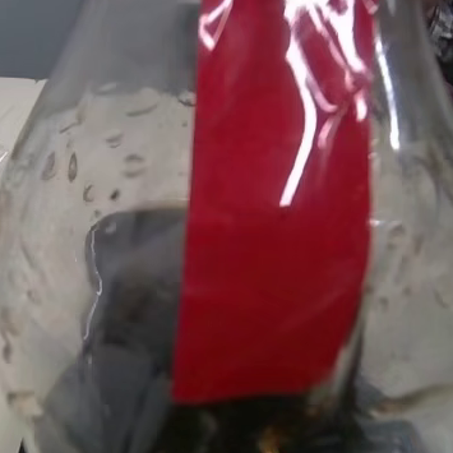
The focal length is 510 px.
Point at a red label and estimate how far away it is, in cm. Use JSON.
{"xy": [277, 248], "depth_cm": 6.9}
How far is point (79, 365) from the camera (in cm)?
7.3
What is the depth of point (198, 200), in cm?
7.1
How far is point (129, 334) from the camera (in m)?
0.080
